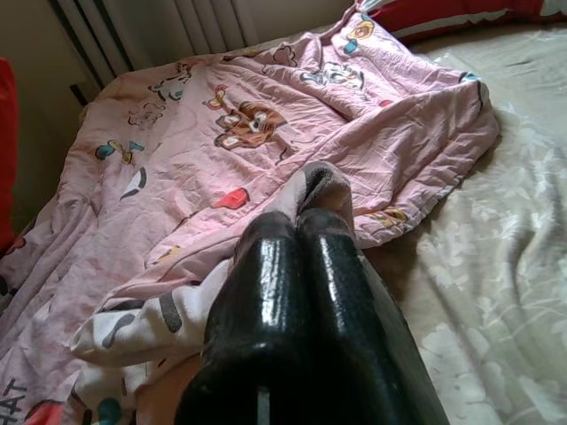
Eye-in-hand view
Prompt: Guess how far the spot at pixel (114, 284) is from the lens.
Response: Approximately 489 millimetres.

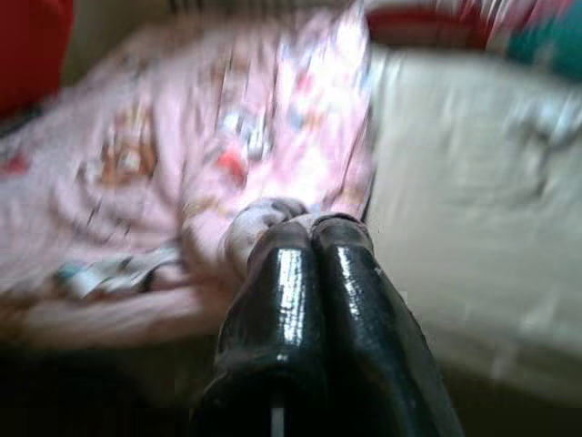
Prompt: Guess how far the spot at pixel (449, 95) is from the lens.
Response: Approximately 910 millimetres.

